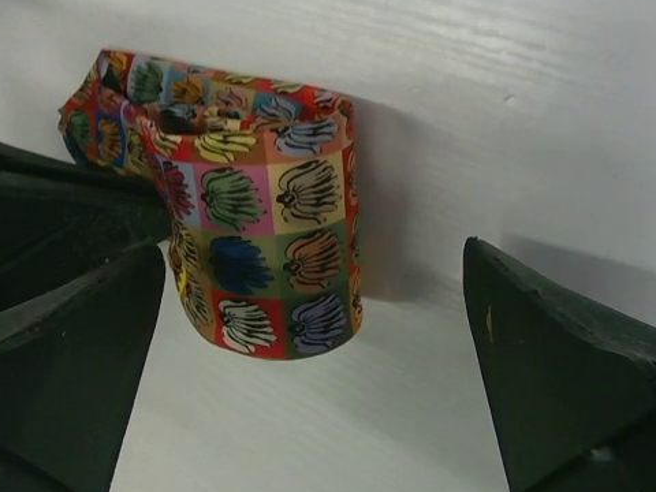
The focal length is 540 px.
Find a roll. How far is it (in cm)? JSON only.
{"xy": [274, 249], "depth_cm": 14.8}
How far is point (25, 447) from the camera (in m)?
0.082
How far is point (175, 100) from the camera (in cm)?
21.1
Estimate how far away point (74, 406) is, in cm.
9.7
